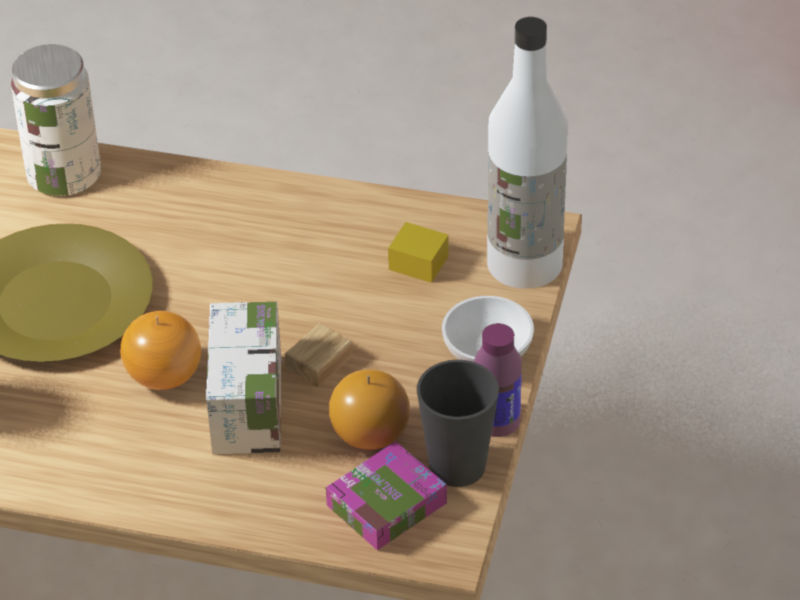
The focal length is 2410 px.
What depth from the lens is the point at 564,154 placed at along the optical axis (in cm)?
231.9

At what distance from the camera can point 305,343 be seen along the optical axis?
2.331 metres

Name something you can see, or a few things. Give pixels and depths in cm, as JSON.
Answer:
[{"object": "block", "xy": [418, 252], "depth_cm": 241.0}, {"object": "box", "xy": [386, 495], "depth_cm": 218.7}]

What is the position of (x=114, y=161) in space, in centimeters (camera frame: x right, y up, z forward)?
(-30.3, 14.7, 256.3)

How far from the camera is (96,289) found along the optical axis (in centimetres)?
241.8

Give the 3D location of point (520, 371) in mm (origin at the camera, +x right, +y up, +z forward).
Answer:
(111, -66, 2230)

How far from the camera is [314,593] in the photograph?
2929mm

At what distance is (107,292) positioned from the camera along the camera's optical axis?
2415 mm

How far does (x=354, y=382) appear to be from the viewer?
2232mm

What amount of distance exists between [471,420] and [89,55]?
5.545 ft

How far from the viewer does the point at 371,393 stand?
2.221 metres

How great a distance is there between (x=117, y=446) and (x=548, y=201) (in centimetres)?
47.6

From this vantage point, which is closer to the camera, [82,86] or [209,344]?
[209,344]

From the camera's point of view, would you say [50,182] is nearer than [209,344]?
No

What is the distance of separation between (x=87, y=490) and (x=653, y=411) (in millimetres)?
1092

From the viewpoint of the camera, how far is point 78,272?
7.994ft

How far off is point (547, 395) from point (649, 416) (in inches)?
5.36

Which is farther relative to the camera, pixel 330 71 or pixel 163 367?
pixel 330 71
